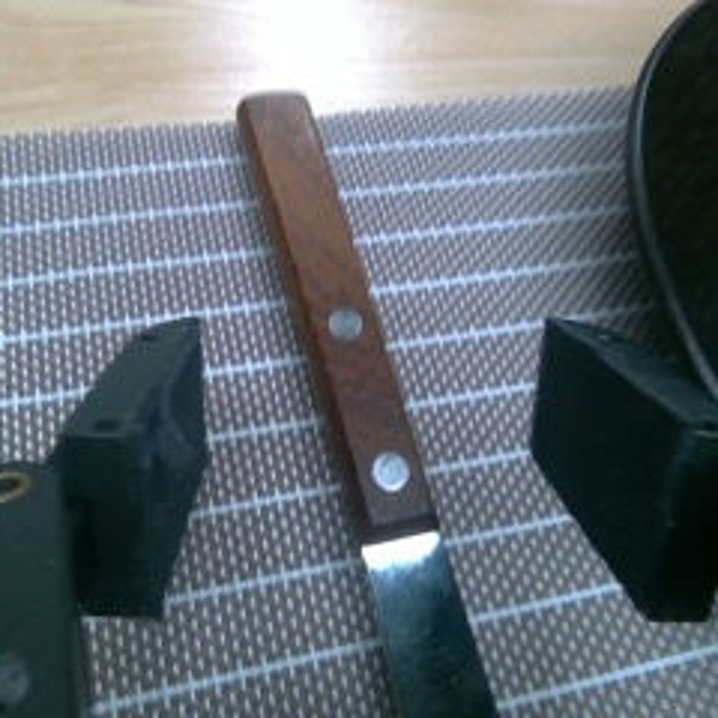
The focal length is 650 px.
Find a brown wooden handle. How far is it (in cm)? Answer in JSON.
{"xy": [321, 261], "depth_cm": 12.3}
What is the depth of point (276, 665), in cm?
10.0
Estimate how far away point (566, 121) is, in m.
0.161
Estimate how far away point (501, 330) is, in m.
0.131
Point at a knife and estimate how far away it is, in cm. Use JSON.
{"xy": [435, 665], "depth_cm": 9.6}
